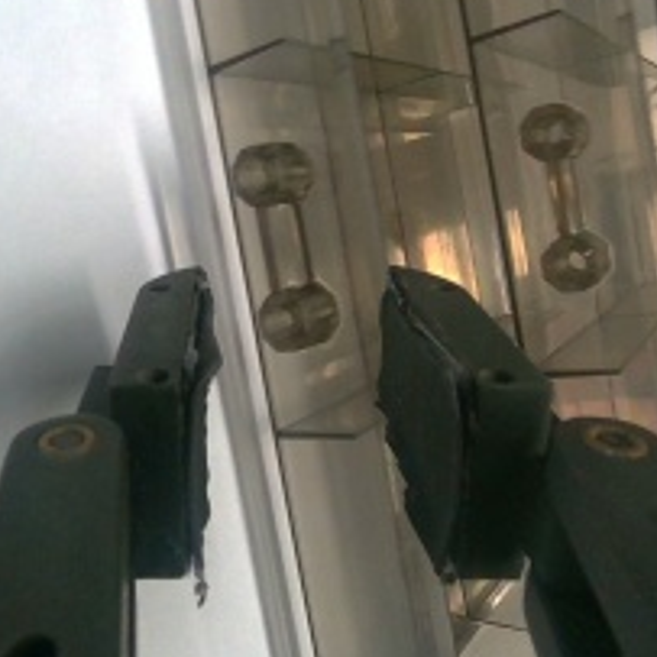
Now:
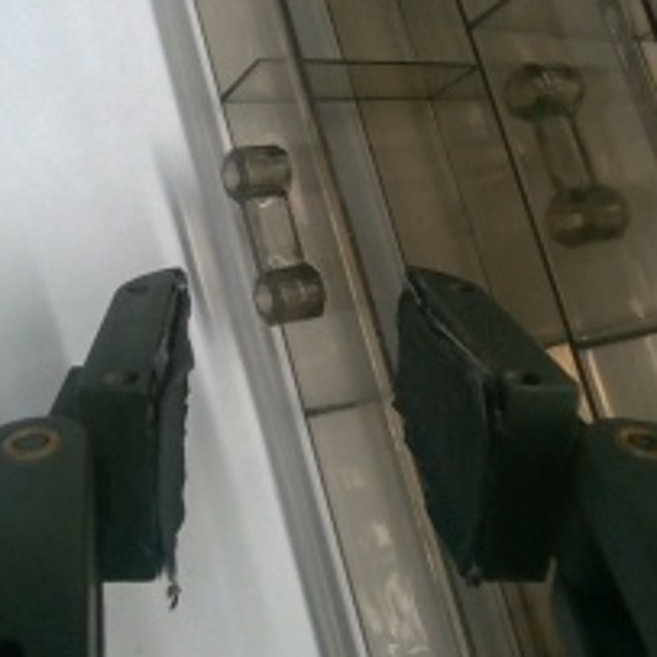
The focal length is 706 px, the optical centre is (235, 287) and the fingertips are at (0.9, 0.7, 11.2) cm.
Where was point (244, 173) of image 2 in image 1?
[272, 175]
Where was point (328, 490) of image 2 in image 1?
[293, 512]
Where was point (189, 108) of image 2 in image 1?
[173, 79]
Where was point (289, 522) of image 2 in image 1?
[252, 549]
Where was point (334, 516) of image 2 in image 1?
[297, 540]
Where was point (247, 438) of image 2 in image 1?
[218, 462]
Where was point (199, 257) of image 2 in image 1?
[178, 257]
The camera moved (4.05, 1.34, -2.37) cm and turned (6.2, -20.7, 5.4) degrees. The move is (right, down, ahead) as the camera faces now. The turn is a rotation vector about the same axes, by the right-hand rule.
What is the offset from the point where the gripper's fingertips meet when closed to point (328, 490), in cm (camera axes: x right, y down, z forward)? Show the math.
In image 1: (293, 512)
Lens distortion: small
With the camera's turn undone = (293, 512) rotated by (-6.2, 20.7, -5.4) degrees = (609, 610)
Disparity in x = 609 - 328 = 281 px
Pixels from centre = 609 - 235 = 374 px
Depth = (focal length * move right - pixels from centre * move ahead) / disparity = (706 * 4.05 - 374 * (-2.37)) / 281 = (2859.3 - (-886.38)) / 281 = 3745.68 / 281 = 13.3 cm
Right of the camera = (x - centre x) * depth / focal length = (328 - 235) * 13.3 / 706 = 1.8 cm
Down from the camera = (y - centre y) * depth / focal length = (490 - 287) * 13.3 / 706 = 3.8 cm
From the fingertips = (right, down, depth) - fingertips = (1.8, 3.8, 13.3) - (0.9, 0.7, 11.2) = (0.9, 3.1, 2.1) cm
Would the fingertips close on that exact spot? no
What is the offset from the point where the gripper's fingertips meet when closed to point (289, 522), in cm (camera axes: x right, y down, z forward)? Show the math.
In image 1: (252, 549)
Lens distortion: small
With the camera's turn undone = (252, 549) rotated by (-6.2, 20.7, -5.4) degrees = (563, 652)
Disparity in x = 563 - 289 = 274 px
Pixels from centre = 563 - 235 = 328 px
Depth = (focal length * move right - pixels from centre * move ahead) / disparity = (706 * 4.05 - 328 * (-2.37)) / 274 = (2859.3 - (-777.36)) / 274 = 3636.66 / 274 = 13.3 cm
Right of the camera = (x - centre x) * depth / focal length = (289 - 235) * 13.3 / 706 = 1.0 cm
Down from the camera = (y - centre y) * depth / focal length = (522 - 287) * 13.3 / 706 = 4.4 cm
From the fingertips = (right, down, depth) - fingertips = (1.0, 4.4, 13.3) - (0.9, 0.7, 11.2) = (0.1, 3.7, 2.1) cm
Would the fingertips close on that exact spot? no
